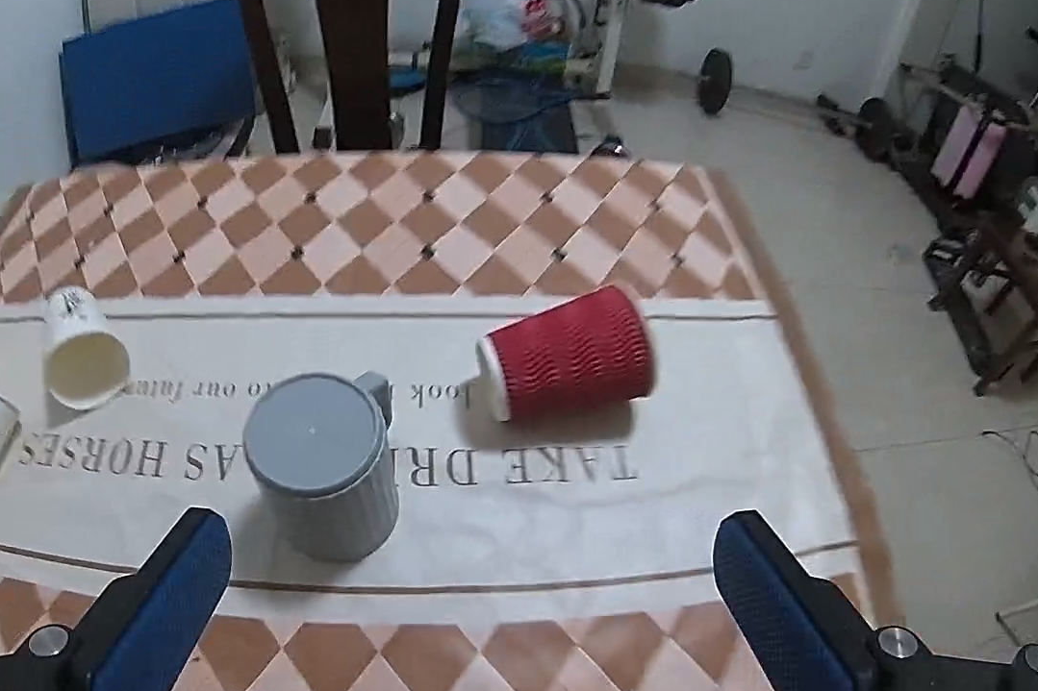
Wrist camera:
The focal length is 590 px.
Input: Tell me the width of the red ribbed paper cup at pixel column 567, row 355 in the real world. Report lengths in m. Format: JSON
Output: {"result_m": 0.076}
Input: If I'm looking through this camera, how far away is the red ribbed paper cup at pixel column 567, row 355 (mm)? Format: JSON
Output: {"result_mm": 386}
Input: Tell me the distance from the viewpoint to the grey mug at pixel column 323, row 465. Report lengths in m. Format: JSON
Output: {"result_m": 0.292}
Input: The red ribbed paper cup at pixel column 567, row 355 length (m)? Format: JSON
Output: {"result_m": 0.115}
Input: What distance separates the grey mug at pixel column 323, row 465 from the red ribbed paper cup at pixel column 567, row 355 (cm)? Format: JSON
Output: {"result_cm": 17.6}
